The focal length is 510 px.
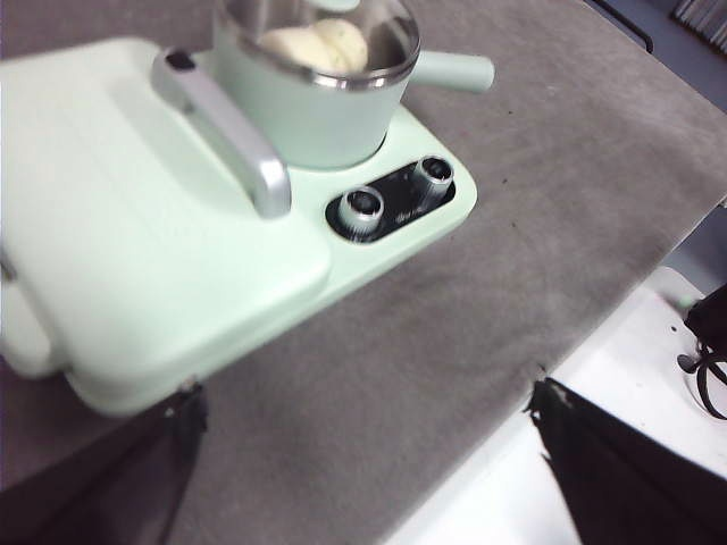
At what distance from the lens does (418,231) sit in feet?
1.352

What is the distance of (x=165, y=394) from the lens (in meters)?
0.298

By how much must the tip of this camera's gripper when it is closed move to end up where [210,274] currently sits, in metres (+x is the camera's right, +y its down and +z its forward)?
(-0.096, -0.029, 0.180)

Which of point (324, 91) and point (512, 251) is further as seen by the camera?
point (512, 251)

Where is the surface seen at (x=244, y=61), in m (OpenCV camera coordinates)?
(-0.087, -0.144, 0.354)

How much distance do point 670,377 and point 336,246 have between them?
13.38 inches

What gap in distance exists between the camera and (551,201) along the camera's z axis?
57.3 cm

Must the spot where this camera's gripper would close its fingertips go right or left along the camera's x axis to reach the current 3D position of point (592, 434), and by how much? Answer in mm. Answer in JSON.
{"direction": "right", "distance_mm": 39}

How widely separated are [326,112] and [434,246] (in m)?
0.173

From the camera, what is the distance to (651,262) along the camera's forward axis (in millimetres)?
563

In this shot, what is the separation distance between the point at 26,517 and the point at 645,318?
0.545 metres

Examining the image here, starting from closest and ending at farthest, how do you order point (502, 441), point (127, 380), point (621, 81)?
point (127, 380)
point (502, 441)
point (621, 81)

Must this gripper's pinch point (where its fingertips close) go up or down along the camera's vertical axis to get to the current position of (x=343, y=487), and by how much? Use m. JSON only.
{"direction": "down", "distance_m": 0.114}

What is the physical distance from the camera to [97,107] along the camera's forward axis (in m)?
0.348

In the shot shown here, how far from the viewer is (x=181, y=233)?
12.31 inches

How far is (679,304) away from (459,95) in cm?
34.0

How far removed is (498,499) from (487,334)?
0.133 m

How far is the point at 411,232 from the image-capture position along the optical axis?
41.0 centimetres

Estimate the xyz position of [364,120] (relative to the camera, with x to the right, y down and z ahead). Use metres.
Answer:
(-0.006, -0.115, 0.389)

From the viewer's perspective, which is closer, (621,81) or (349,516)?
(349,516)

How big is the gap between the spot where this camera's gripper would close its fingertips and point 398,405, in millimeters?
275

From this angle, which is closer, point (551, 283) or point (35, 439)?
point (35, 439)

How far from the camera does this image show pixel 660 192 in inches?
25.21

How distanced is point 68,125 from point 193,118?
0.077m

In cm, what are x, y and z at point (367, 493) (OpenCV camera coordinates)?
(-0.3, 14.8, 34.8)

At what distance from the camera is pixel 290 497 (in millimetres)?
333

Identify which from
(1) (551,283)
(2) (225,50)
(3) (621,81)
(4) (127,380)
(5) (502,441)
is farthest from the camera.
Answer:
(3) (621,81)
